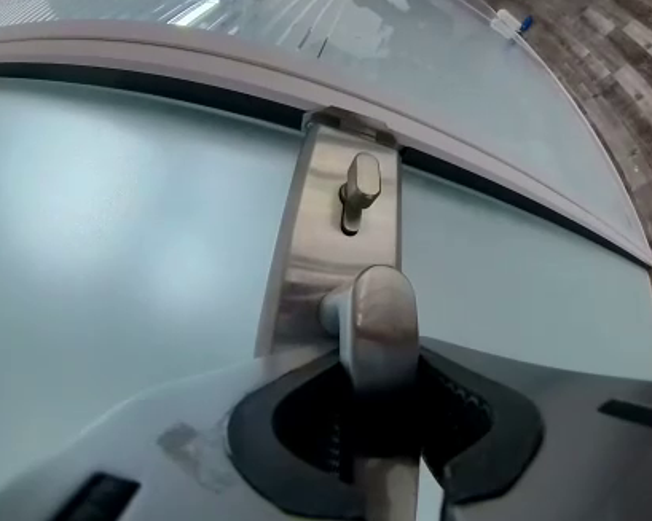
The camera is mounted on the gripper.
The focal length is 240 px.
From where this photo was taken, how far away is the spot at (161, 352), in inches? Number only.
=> 4.6
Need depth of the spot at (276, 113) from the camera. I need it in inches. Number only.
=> 6.5
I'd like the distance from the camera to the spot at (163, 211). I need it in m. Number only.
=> 0.135
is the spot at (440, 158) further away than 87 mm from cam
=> Yes.
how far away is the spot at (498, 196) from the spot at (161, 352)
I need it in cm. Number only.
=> 31.5
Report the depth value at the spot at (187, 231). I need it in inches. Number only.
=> 5.4
